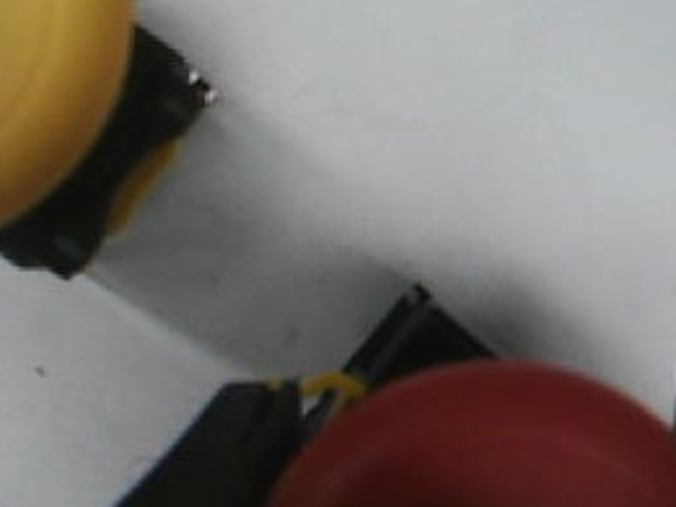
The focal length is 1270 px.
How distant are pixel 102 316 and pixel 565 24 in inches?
2.99

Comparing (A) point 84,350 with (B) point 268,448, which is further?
(A) point 84,350

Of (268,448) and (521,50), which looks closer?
(268,448)

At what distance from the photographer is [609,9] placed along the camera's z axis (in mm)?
179

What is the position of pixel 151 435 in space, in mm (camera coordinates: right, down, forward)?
(-25, 24, 176)

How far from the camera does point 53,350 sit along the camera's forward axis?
0.176 meters

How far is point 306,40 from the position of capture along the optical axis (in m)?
0.177

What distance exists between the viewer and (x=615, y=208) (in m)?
0.179

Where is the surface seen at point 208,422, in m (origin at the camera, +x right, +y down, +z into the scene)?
(-0.011, 0.015, 0.113)

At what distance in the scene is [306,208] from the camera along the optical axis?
177 millimetres

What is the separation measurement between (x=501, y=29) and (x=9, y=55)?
0.093 meters

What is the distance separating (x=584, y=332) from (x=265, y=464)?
0.257 ft

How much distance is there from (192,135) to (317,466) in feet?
0.270

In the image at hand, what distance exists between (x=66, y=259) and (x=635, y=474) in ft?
0.219

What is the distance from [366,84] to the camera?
0.582 feet

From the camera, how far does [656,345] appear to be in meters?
0.179

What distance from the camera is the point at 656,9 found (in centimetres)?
17.9

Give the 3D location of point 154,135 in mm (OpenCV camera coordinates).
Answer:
(-19, -13, 138)

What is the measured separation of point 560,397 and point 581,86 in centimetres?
8.6

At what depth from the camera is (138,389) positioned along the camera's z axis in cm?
17.6

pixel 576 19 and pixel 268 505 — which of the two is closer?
pixel 268 505
